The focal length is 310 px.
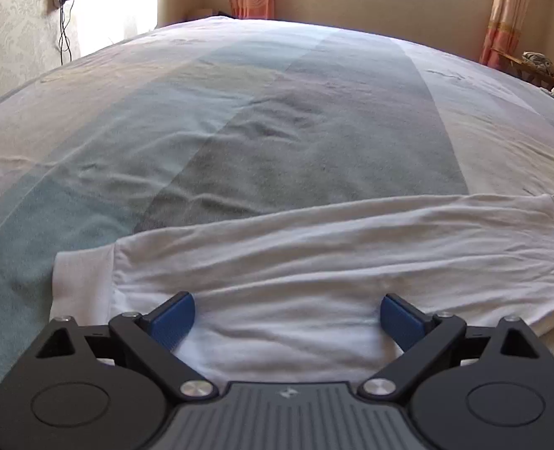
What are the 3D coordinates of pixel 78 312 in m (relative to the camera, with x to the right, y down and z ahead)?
(-0.106, 0.046, 0.137)

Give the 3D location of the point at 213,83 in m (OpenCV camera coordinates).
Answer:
(-0.090, -0.196, 0.395)

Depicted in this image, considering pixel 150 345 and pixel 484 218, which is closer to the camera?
pixel 150 345

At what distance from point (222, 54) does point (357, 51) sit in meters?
0.352

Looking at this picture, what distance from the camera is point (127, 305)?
0.475 feet

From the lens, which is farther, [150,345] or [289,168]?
[289,168]

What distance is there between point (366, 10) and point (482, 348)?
2.425m

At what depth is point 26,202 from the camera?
7.96 inches

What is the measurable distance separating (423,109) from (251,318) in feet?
1.229

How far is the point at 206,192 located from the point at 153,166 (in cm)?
6.1

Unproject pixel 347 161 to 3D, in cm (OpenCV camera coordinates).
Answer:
(6.0, -5.4, 25.7)

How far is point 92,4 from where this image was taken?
3.520 feet

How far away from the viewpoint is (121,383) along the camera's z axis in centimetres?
5.6

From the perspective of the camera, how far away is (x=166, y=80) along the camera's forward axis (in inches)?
16.04

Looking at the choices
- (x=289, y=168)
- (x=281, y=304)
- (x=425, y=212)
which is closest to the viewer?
(x=281, y=304)

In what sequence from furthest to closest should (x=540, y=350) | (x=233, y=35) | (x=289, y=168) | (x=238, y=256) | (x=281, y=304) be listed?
(x=233, y=35) → (x=289, y=168) → (x=238, y=256) → (x=281, y=304) → (x=540, y=350)

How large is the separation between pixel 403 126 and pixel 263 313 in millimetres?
277

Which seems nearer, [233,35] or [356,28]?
[233,35]

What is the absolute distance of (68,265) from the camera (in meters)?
0.159

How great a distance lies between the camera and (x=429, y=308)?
14.6 cm

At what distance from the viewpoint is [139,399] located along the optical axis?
53 mm

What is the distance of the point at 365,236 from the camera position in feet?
0.608

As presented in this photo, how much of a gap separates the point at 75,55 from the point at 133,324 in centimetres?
164.7
